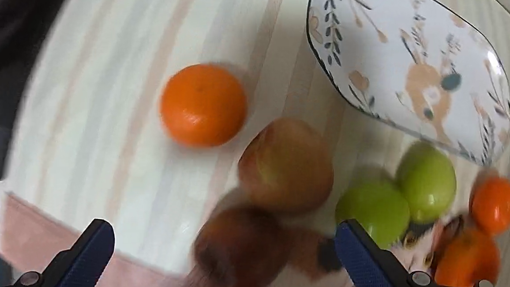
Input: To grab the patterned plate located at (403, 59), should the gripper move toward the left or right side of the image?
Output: right
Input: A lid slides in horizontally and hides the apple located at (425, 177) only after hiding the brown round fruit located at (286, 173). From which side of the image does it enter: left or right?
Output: left
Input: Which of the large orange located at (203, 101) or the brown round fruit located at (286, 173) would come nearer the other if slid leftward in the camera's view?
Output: the brown round fruit
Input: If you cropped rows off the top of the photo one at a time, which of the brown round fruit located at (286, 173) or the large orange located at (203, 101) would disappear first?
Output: the large orange
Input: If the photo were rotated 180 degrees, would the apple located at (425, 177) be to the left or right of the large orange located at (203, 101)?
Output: left
